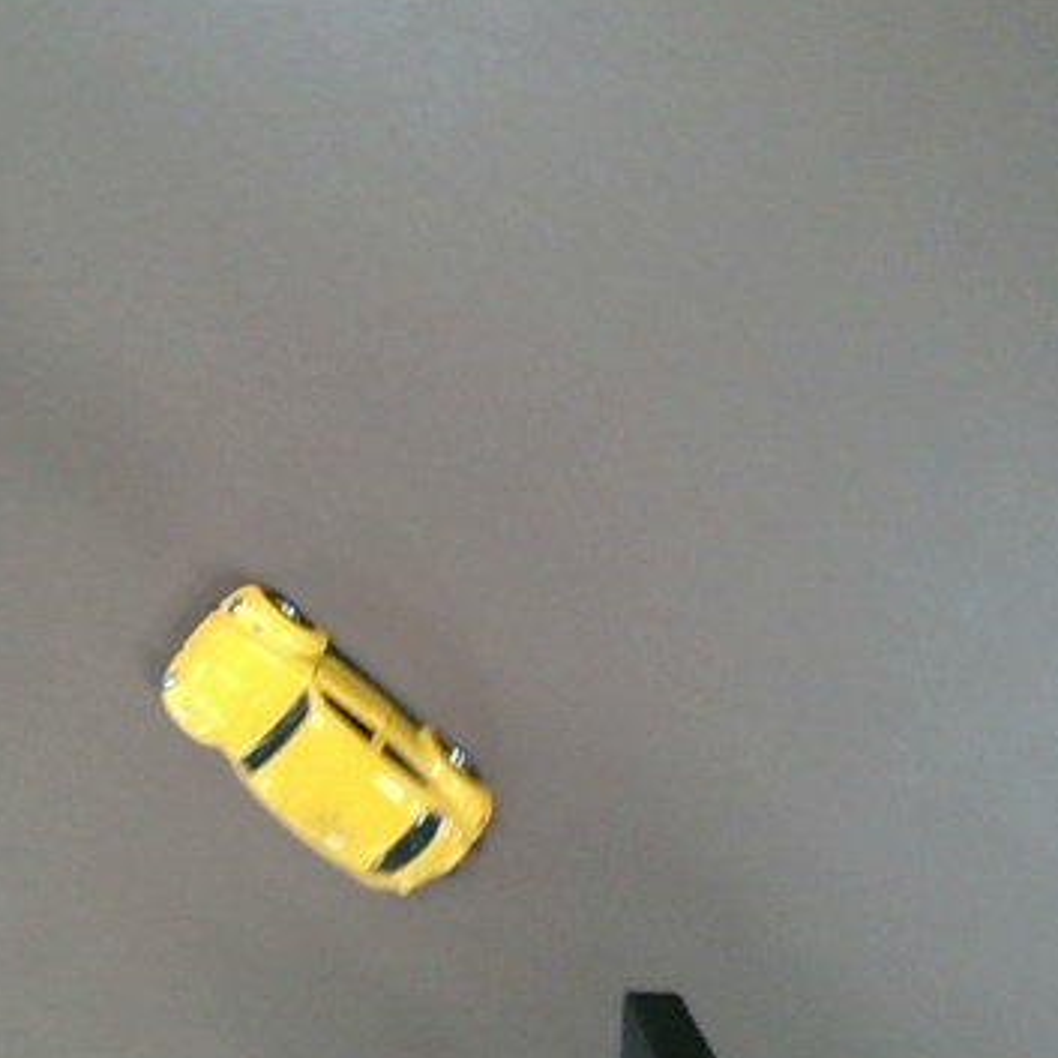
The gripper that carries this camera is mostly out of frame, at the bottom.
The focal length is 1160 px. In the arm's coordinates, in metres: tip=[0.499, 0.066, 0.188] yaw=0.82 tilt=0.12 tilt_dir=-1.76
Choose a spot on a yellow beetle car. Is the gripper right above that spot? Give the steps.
Yellow beetle car: at (364, 780)
Spot straight below the gripper: (391, 673)
Error right in the picture ~ -0.006 m
Error up in the picture ~ -0.023 m
Picture right, in the arm's axes = (cos(yaw), sin(yaw)) = (cos(0.82), sin(0.82)) = (0.682, 0.731)
Picture up, in the arm's axes = (-sin(yaw), cos(yaw)) = (-0.731, 0.682)
Move = error right * picture right + error up * picture up = -0.006 * (0.682, 0.731) + (-0.023) * (-0.731, 0.682) = (0.013, -0.020) m
New position = tip + move = (0.499, 0.066) + (0.013, -0.020) = (0.512, 0.046) m
Distance to move = sqrt(0.013**2 + (-0.020)**2) = 0.024 m
Lined up (within 0.02 m)? 0.024 >= 0.02, so no
